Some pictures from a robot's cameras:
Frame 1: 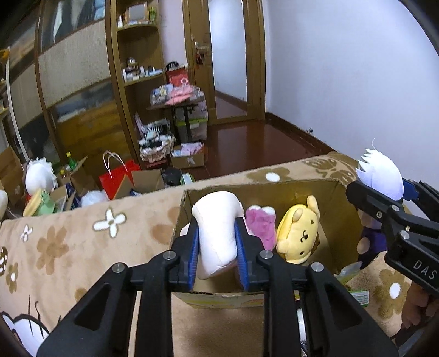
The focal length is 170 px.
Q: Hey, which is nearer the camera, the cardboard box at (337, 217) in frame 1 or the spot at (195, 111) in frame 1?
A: The closer one is the cardboard box at (337, 217) in frame 1.
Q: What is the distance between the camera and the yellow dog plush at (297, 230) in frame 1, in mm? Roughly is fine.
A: Roughly 213 mm.
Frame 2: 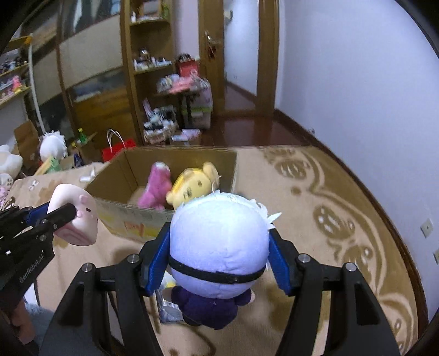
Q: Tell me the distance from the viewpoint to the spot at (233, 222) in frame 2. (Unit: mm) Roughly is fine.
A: The spot at (233, 222) in frame 2 sits about 81 mm away.
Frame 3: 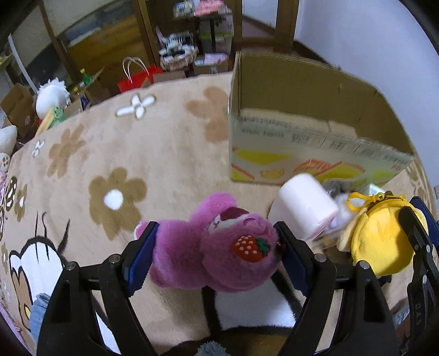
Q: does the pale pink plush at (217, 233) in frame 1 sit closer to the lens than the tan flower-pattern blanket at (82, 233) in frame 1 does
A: yes
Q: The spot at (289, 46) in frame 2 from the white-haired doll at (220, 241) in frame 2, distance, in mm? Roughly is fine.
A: I get 2147 mm.
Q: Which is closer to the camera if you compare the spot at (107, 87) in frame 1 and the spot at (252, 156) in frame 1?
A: That's the spot at (107, 87) in frame 1.
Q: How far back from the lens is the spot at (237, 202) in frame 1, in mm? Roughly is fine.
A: 124 mm, roughly.
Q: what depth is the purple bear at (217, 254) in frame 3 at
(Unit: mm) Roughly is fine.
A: Roughly 86 mm.
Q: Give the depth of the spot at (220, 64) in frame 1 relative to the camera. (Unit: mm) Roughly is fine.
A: 1568 mm, roughly.
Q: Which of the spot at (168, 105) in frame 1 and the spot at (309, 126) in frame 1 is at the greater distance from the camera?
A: The spot at (309, 126) in frame 1 is farther.
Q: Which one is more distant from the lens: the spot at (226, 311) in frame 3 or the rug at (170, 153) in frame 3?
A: That would be the rug at (170, 153) in frame 3.
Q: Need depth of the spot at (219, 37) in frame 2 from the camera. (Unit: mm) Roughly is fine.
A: Depth: 1327 mm.
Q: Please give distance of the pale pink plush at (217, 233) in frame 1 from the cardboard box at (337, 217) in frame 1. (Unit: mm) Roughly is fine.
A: ~234 mm
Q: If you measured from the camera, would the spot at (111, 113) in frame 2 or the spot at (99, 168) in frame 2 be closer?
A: The spot at (99, 168) in frame 2.
